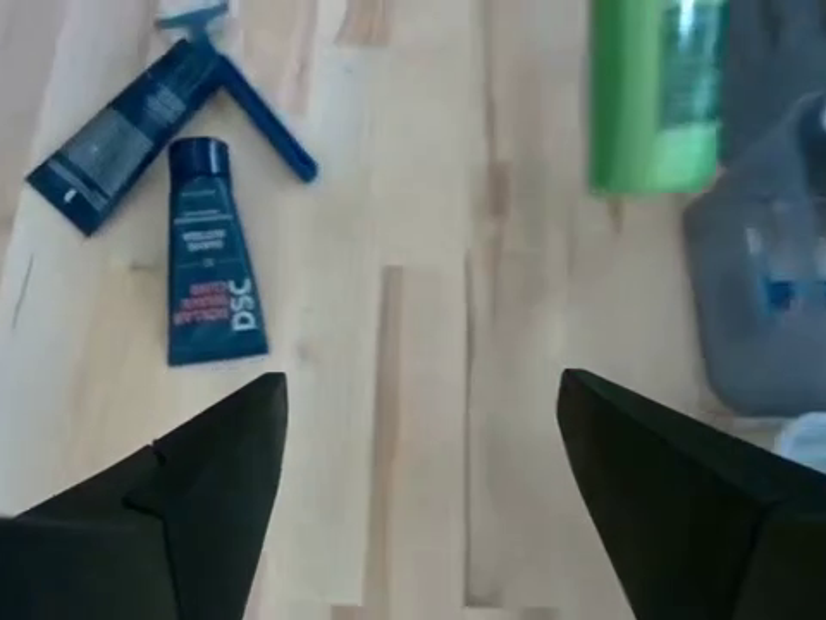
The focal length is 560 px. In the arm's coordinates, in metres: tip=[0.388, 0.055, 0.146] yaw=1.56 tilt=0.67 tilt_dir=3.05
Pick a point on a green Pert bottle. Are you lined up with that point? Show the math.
Green Pert bottle: at (658, 37)
Going straight down, the gripper lands at: (384, 449)
Offset right in the picture ≈ 0.061 m
Offset up in the picture ≈ 0.095 m
Picture right, in the arm's axes = (cos(yaw), sin(yaw)) = (cos(1.56), sin(1.56)) = (0.011, 1.000)
Picture up, in the arm's axes = (-sin(yaw), cos(yaw)) = (-1.000, 0.011)
Move = offset right * picture right + offset up * picture up = 0.061 * (0.011, 1.000) + 0.095 * (-1.000, 0.011) = (-0.094, 0.062) m
New position = tip + move = (0.388, 0.055) + (-0.094, 0.062) = (0.294, 0.117) m
Length of the move = sqrt((-0.094)^2 + 0.062^2) = 0.113 m
Lined up (within 0.02 m)? 0.113 >= 0.02, so no
